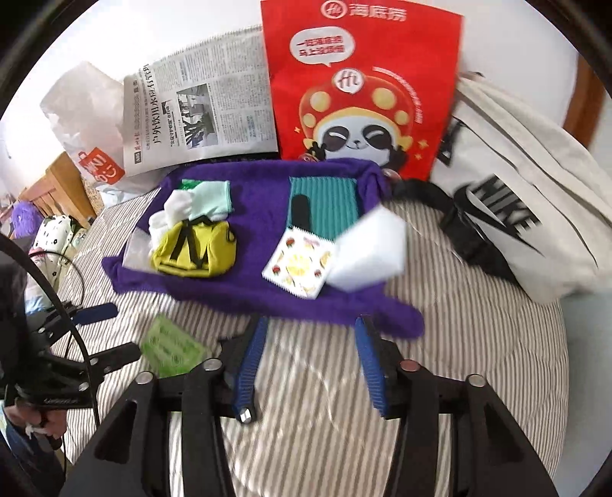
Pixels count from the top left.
the point at column 463, row 375 z distance from camera:
180 mm
the white sponge block depth value:
176 mm
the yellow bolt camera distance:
yellow bolt not found
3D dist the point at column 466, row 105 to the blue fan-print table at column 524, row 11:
blue fan-print table not visible
less depth (the point at column 247, row 173 vs the yellow pouch):
the yellow pouch
